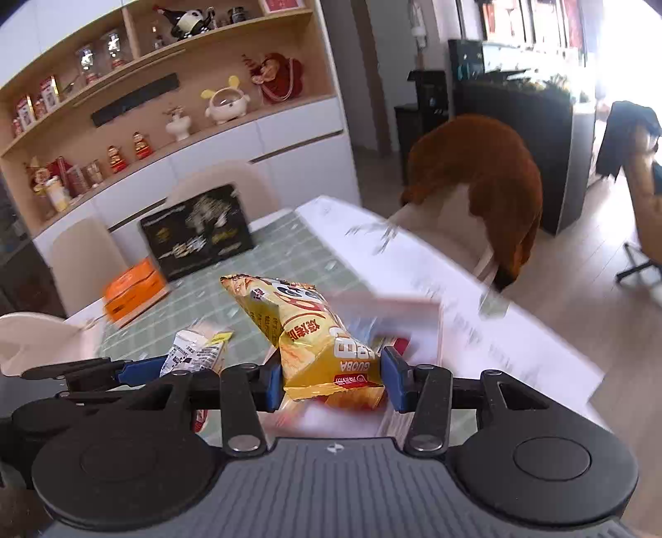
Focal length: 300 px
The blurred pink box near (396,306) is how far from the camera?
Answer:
Somewhere near 39.8 centimeters.
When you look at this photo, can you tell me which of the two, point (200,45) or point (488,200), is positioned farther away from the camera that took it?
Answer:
Point (200,45) is farther.
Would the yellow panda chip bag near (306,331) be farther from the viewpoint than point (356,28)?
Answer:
no
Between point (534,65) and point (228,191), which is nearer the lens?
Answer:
Point (228,191) is closer.
